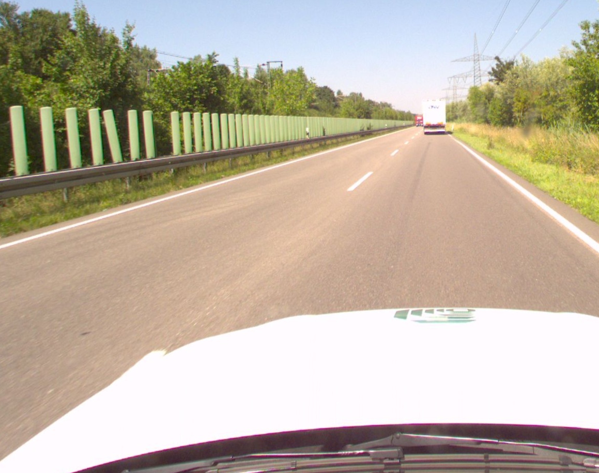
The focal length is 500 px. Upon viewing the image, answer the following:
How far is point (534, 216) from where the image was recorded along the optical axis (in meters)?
7.32

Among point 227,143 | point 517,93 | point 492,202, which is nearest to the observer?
point 492,202

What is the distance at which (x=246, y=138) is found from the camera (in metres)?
20.2

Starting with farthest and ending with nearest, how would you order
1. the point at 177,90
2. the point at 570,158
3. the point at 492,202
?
the point at 177,90 → the point at 570,158 → the point at 492,202

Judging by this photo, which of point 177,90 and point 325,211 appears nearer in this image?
point 325,211

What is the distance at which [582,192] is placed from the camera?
28.9 feet

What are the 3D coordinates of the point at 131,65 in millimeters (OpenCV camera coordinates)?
(-5299, -5466, 17277)

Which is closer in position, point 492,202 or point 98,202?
point 492,202

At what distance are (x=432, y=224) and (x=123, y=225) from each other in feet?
16.1

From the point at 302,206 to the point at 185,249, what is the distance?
328cm

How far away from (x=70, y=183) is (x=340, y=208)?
5171mm

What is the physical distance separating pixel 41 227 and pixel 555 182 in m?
9.48

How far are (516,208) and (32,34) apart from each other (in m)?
61.9

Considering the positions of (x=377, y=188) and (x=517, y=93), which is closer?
(x=377, y=188)

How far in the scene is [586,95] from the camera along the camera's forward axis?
1823 centimetres

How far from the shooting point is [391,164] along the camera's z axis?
1749 centimetres

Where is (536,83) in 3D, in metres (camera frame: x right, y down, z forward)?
(19.89, -12.27, 38.17)

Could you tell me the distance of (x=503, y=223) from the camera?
6.98m

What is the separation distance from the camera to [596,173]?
1084 cm

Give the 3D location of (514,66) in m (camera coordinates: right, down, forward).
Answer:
(18.48, -14.11, 39.33)

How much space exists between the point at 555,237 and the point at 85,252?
5.84m

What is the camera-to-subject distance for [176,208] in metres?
10.5

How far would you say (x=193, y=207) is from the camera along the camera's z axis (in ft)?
34.1
